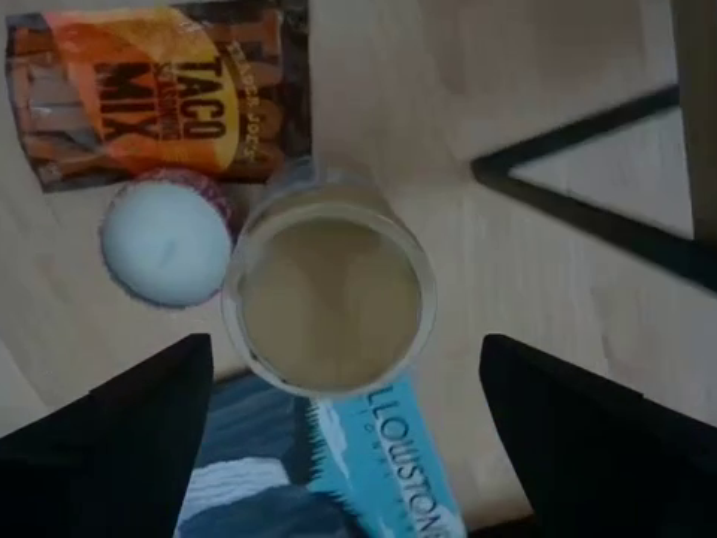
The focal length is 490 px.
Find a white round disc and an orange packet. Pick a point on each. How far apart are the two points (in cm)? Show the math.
White round disc: pixel (168, 238), depth: about 20.7 cm
Orange packet: pixel (156, 91), depth: about 20.7 cm
Gap across the image: about 6.3 cm
Depth gap = 20.7 - 20.7 = 0.0 cm
Straight-line distance = sqrt(gap across the image^2 + depth gap^2) = sqrt(6.3^2 + 0.0^2) = 6.3 cm
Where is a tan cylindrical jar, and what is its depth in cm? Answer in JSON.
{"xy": [332, 299], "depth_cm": 13.3}
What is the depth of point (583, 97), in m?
0.215
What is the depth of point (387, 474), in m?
0.277
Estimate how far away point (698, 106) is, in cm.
8.6
